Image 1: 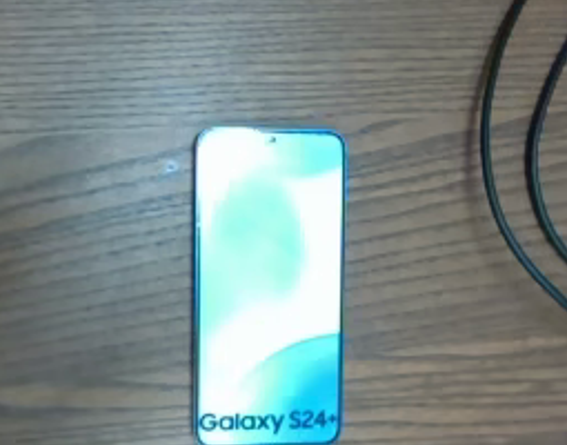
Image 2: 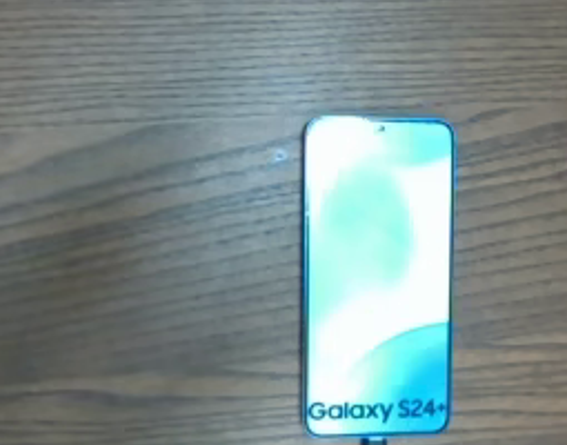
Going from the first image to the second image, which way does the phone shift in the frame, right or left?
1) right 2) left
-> 1) right
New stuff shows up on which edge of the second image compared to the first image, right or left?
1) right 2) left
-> 2) left
